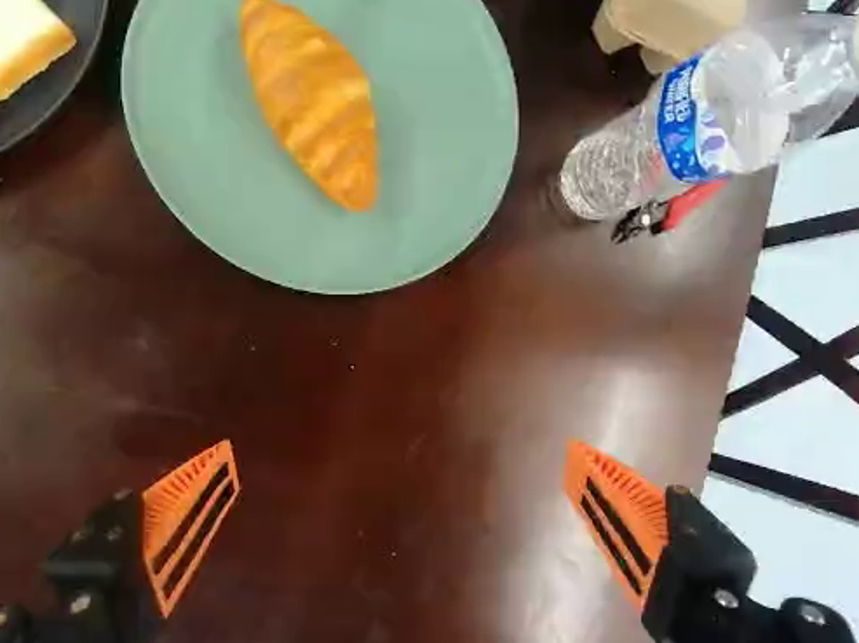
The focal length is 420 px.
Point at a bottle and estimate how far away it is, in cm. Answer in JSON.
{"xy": [764, 89], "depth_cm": 18.4}
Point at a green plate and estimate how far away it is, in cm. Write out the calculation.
Pixel: (401, 9)
Edges: (126, 113), (516, 113)
Size in the image = 516 - 126 = 390 px
Physical size ~ 25.5 cm
Depth = focal length * physical size / size in the image = 420 * 25.5 / 390 = 27.5 cm
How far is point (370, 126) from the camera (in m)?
0.260
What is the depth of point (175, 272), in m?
0.272
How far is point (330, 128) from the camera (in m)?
0.248
